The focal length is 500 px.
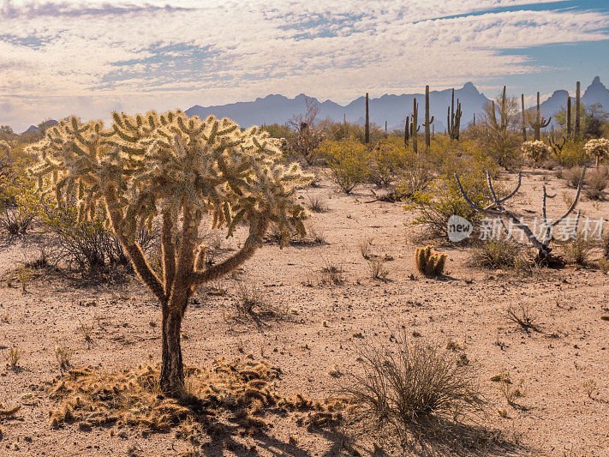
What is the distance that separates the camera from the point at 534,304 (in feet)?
24.1

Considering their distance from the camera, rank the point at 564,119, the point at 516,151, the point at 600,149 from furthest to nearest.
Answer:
the point at 564,119 → the point at 516,151 → the point at 600,149

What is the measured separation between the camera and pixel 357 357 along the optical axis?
5.81 m

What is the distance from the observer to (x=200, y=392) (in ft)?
15.4

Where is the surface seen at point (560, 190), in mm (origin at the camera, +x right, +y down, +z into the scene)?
(9721, -1432, 19089)

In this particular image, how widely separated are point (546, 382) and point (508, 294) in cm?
284

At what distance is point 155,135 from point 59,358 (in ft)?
10.3

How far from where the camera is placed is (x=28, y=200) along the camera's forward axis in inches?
409

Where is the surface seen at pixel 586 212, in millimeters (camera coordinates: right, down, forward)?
(8140, -471, 14540)

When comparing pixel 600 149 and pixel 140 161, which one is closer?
pixel 140 161

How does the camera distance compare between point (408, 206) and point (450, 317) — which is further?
point (408, 206)

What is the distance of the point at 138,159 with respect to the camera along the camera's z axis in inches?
158

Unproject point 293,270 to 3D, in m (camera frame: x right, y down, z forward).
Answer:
(-0.21, 0.79, 9.33)

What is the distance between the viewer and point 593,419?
4478 millimetres

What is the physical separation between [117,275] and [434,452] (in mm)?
6362

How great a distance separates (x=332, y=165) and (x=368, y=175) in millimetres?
1482

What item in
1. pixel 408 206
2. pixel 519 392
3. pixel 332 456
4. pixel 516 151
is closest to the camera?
pixel 332 456

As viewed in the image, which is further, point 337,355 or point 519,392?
point 337,355

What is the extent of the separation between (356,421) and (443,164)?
18963mm

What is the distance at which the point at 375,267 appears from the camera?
350 inches

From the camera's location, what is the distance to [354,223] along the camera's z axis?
13772mm

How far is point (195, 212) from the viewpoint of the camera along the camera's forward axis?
403 centimetres

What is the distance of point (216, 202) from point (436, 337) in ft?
12.2
